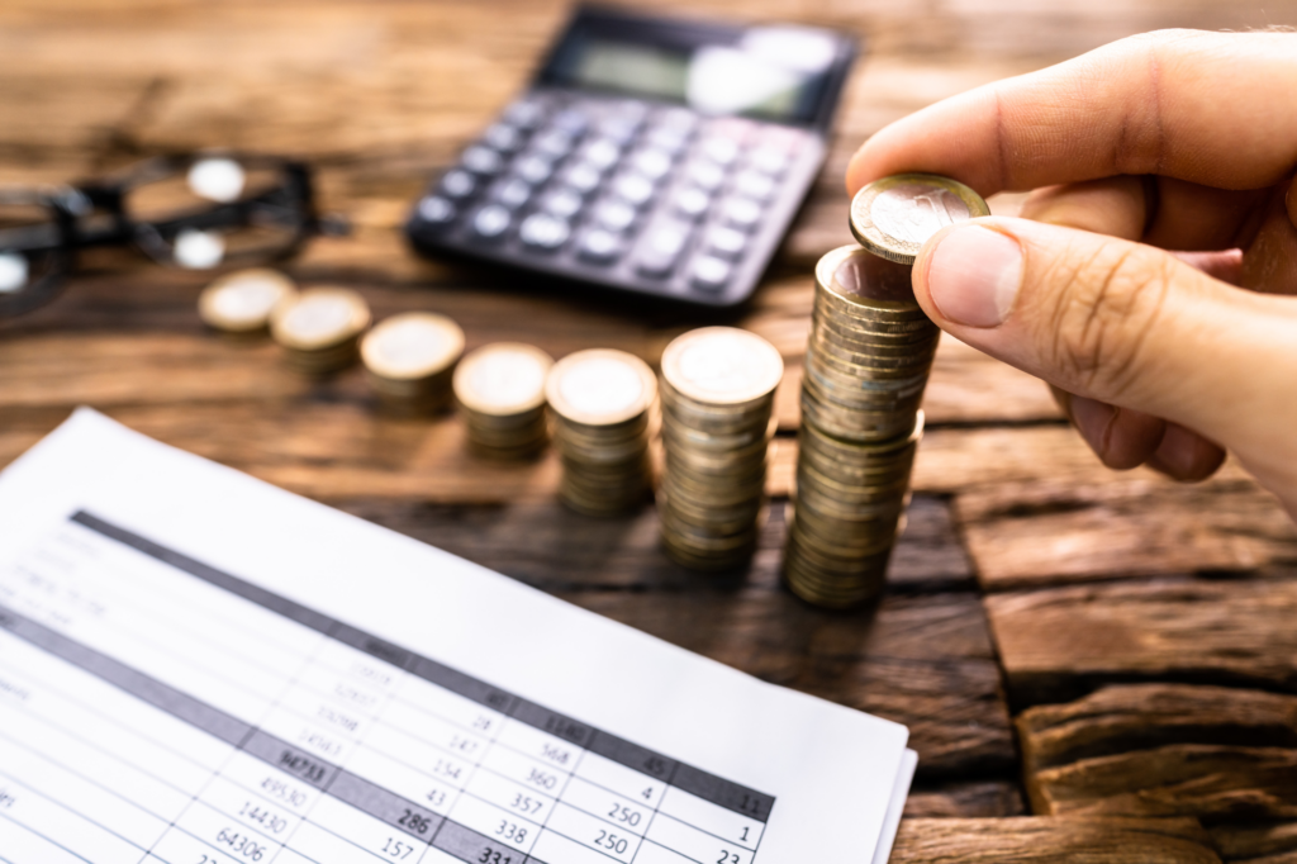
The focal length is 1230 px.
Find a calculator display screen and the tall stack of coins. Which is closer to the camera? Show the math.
Calculator display screen: at (712, 71), depth: about 34.7 cm
Tall stack of coins: at (865, 388), depth: about 21.5 cm
Depths: 21.5 < 34.7
Closer: tall stack of coins
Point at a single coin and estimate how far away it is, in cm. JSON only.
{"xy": [910, 213], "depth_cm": 21.5}
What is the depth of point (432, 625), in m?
0.240
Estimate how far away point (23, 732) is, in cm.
22.5
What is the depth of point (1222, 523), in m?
0.261
